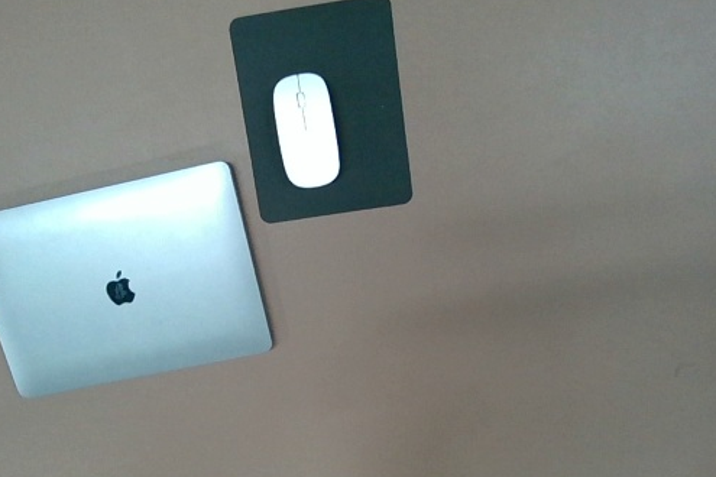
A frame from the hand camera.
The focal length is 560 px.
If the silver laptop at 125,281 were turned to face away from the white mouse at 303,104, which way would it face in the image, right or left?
left
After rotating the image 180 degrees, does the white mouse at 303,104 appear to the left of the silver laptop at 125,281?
yes
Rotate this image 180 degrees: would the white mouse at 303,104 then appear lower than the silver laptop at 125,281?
yes
